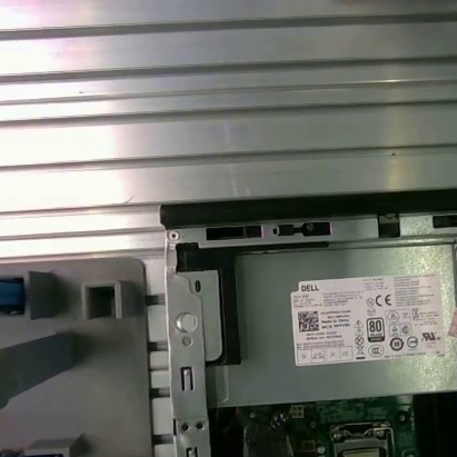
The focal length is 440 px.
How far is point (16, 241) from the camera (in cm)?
37.8
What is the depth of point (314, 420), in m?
0.360
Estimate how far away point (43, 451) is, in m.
0.344
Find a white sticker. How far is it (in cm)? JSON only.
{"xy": [379, 317], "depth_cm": 22.4}
